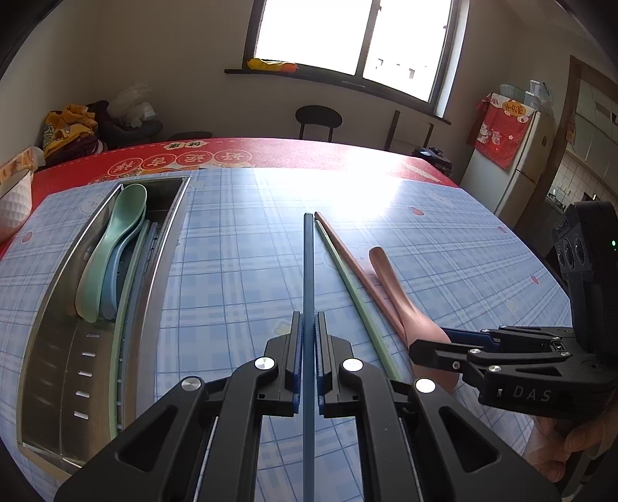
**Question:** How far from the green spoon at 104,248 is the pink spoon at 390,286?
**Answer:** 24.4 cm

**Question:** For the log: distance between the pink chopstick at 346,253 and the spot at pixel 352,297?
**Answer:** 5.2 cm or so.

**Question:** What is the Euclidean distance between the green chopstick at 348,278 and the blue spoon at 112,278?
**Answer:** They're about 19.5 cm apart.

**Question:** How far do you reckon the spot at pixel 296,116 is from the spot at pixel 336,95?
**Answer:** About 26.9 cm.

